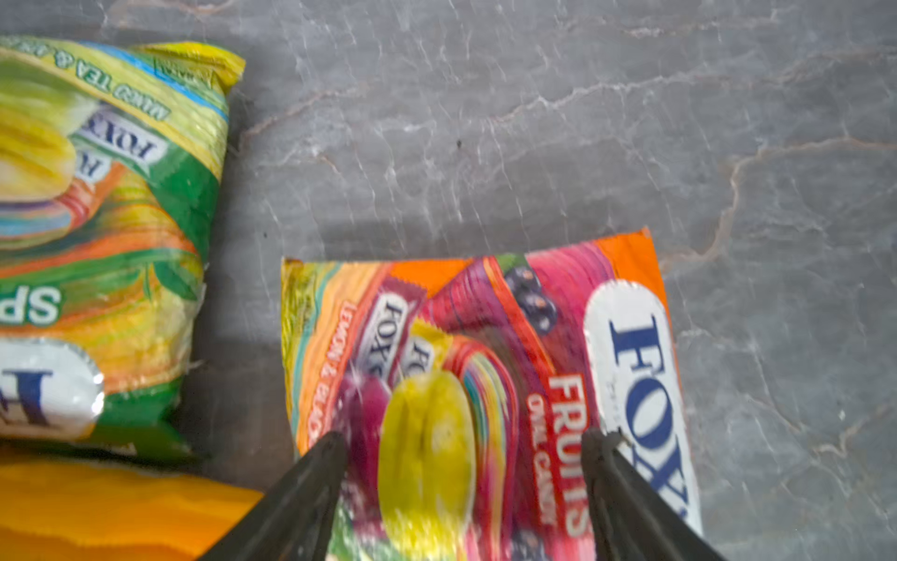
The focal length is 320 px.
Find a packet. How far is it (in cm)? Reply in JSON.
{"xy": [462, 363], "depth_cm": 10.0}
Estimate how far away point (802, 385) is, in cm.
13.8
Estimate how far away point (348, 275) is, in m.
0.110
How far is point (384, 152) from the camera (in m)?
0.143
